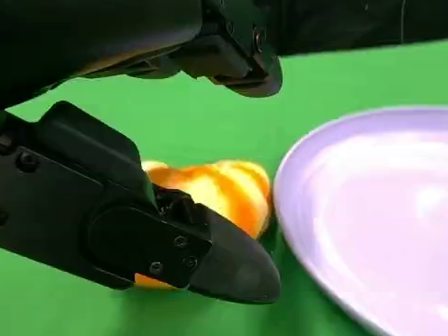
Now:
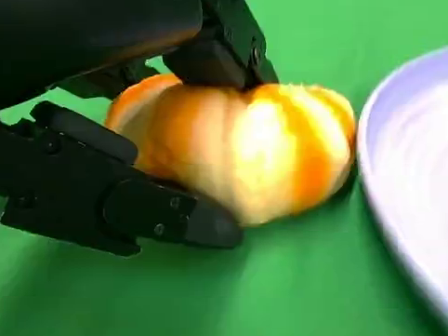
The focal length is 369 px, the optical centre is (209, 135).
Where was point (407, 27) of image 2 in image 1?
[309, 105]
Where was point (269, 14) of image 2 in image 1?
[205, 106]
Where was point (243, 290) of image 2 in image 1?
[221, 319]
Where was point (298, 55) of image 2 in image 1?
[233, 138]
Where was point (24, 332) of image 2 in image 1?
out of view
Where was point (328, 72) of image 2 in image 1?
[257, 149]
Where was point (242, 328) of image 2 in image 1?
out of view
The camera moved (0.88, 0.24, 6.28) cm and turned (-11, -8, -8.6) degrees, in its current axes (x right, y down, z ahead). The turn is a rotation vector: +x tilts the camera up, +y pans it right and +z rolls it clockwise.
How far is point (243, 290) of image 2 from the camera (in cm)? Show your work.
Same point in image 1: (221, 319)
Lens distortion: small
Corrected for the turn = (221, 319) rotated by (11, 8, 8.6) degrees = (249, 242)
Disparity in y = 242 − 290 = -48 px
Pixels from centre = 242 − 135 = 107 px
Depth = (focal length × move down − pixels from centre × move ahead) ÷ disparity = (369 × 0.24 − 107 × 6.28) ÷ (-48) = (88.56 − 671.96) ÷ (-48) = -583.4 ÷ (-48) = 12.2 cm
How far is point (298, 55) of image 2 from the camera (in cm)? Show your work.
Same point in image 1: (233, 138)
Lens distortion: small
Corrected for the turn = (233, 138) rotated by (11, 8, 8.6) degrees = (291, 74)
Disparity in y = 74 − 55 = 19 px
Pixels from centre = 74 − 135 = -61 px
Depth = (focal length × move down − pixels from centre × move ahead) ÷ disparity = (369 × 0.24 − (-61) × 6.28) ÷ 19 = (88.56 − (-383.08)) ÷ 19 = 471.64 ÷ 19 = 24.8 cm
